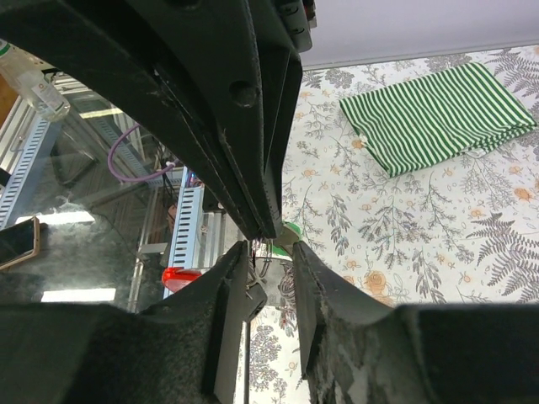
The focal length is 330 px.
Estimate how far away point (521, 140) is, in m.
0.548
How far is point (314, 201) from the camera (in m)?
0.545
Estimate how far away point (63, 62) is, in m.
0.076
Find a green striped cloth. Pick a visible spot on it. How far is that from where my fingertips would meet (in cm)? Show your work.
Where the fingertips would meet: at (270, 247), depth ≈ 14.9 cm
Green striped cloth: at (416, 124), depth ≈ 58.2 cm
Forward = object depth - fingertip depth = 58.2 - 14.9 = 43.3 cm
Right of the fingertips ≈ 25.6 cm
Down from the fingertips ≈ -16.3 cm
Distance = √(forward² + right² + down²) = √(43.3² + 25.6² + (-16.3)²) = 52.9 cm
